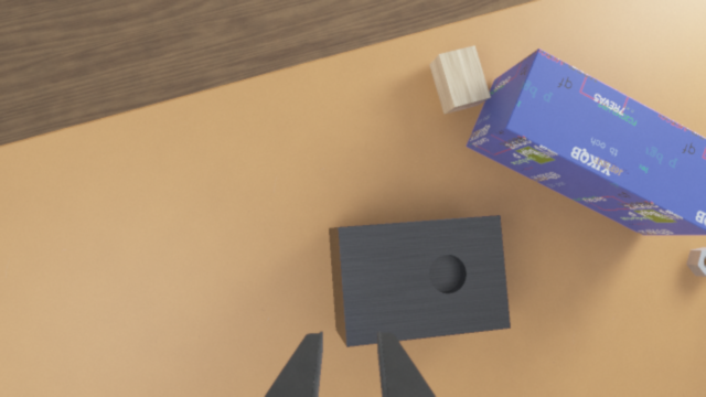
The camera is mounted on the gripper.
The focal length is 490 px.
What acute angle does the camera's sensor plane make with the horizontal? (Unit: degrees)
10 deg.
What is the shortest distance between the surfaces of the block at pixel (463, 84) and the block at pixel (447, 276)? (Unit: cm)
9.7 centimetres.
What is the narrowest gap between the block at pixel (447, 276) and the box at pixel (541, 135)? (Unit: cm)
6.0 centimetres.
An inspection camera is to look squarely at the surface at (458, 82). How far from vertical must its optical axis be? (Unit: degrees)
0 deg.
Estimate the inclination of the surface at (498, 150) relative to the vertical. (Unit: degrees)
0 deg.
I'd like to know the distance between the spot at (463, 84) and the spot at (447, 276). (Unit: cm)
16.9 centimetres.
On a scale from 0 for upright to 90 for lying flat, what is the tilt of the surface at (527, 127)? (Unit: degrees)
90 deg.
